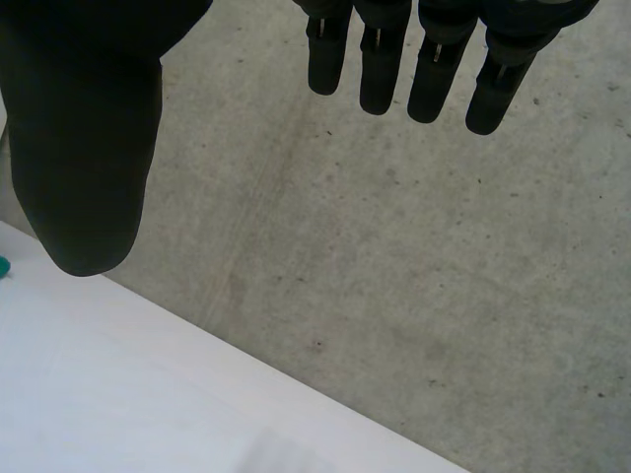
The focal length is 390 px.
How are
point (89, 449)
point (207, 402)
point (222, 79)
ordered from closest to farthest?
point (89, 449)
point (207, 402)
point (222, 79)

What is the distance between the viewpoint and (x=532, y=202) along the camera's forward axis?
0.617m

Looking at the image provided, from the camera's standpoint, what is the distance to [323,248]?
687 mm

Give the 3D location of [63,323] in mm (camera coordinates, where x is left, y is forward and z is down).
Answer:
(362, 560, 132)

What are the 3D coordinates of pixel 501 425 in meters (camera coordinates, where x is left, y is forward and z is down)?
(-0.310, 0.631, 0.315)

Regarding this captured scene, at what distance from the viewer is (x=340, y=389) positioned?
68.4 cm

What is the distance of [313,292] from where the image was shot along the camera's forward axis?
0.692 metres

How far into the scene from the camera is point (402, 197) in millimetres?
660

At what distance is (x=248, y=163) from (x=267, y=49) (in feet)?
0.685

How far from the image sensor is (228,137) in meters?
0.722

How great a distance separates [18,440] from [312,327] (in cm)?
43.1

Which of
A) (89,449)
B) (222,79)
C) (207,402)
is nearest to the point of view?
(89,449)

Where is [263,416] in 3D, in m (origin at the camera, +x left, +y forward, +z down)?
(0.069, 0.555, 0.263)

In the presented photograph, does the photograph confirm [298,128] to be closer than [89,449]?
No

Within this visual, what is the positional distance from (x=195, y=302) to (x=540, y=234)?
0.612 m

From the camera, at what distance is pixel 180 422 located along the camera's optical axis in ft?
1.549

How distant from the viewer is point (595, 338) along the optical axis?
60.0cm

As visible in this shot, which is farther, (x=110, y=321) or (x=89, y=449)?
(x=110, y=321)

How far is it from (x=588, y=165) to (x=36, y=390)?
2.649ft

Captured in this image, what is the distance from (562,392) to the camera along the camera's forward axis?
24.04 inches

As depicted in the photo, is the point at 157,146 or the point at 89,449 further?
the point at 157,146

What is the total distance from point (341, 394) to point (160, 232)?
45.5cm

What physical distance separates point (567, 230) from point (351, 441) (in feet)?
1.549
